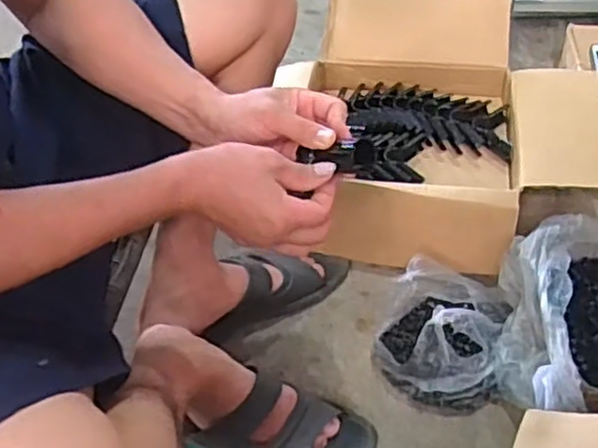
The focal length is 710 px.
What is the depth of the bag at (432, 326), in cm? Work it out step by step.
Endpoints: (467, 276), (422, 407)
Real span ≈ 17.4 cm
Apparent span = √((467 − 422)² + (407 − 276)²) = 139 px
Depth = focal length × real span ÷ apparent span = 710 × 17.4 ÷ 139 = 88.9 cm
